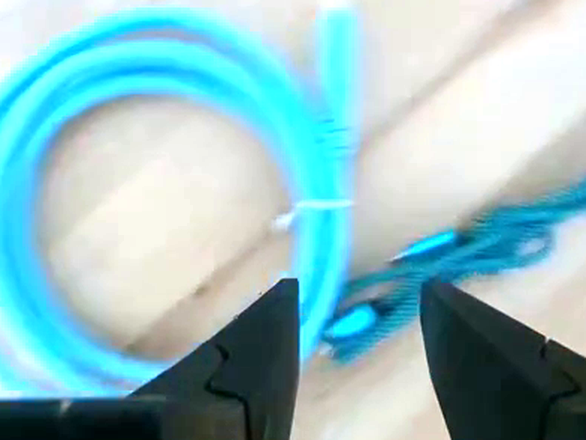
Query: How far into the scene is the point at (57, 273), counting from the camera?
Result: 18.5 centimeters
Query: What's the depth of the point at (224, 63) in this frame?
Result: 15.7 centimeters
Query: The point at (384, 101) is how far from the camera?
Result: 17.4 centimeters
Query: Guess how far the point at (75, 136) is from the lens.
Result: 17.8 centimeters
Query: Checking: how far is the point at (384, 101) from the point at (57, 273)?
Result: 13.7 centimeters
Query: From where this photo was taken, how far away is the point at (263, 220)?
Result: 18.1 centimeters
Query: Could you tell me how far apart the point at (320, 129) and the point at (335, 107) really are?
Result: 1.0 centimeters
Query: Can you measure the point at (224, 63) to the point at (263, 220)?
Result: 5.7 centimeters
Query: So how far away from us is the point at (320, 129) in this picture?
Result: 15.9 centimeters
